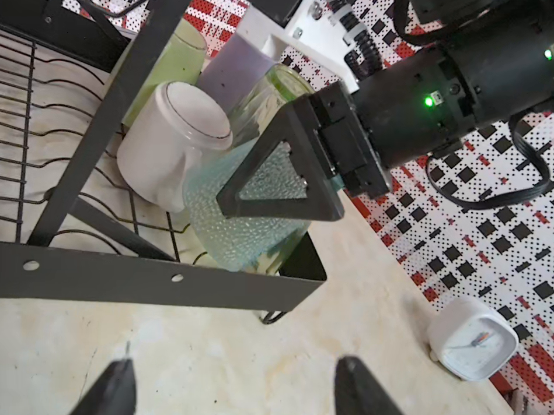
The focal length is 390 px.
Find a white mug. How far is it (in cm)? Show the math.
Pixel: (181, 127)
Opposite edges: (136, 192), (209, 95)
Size in pixels = √((209 - 136)² + (192 - 95)²) = 121 px
Physical size ≈ 10.8 cm
Depth = focal length · physical size / size in pixels = 390 · 10.8 / 121 = 34.8 cm
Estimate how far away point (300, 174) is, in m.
0.229
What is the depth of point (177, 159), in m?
0.330
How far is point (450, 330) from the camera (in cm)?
50.7
